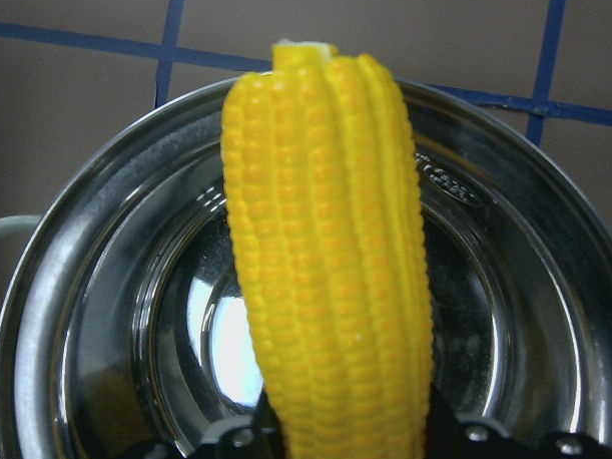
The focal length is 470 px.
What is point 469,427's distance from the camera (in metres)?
0.120

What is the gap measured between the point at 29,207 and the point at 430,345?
0.289 metres

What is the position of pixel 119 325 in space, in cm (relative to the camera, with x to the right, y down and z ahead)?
(-8.8, 4.5, 22.1)

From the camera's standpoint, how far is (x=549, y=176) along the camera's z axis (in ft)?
0.544

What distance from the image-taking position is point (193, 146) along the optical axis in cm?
18.6

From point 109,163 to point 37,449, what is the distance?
0.112 meters

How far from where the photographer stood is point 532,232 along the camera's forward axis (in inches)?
7.13

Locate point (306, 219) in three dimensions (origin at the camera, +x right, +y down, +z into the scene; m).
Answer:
(0.000, -0.002, 0.119)

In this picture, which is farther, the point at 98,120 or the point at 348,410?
the point at 98,120

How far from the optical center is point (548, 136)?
29.1 centimetres

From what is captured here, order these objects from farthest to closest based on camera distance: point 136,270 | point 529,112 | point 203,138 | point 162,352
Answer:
point 529,112, point 162,352, point 136,270, point 203,138

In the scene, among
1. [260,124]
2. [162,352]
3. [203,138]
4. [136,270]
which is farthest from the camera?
[162,352]

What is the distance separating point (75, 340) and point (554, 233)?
7.68 inches

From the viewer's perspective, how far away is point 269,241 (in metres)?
0.122

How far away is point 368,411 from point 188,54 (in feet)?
0.860

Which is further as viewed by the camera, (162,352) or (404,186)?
(162,352)

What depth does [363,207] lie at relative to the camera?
12.1cm

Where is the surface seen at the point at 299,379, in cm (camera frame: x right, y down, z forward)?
(-0.2, 4.0, 12.5)

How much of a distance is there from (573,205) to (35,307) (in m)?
0.202

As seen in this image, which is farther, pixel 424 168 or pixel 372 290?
pixel 424 168

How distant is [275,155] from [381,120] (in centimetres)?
2.9

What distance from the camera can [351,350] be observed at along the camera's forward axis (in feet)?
0.401

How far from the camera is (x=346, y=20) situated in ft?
0.984
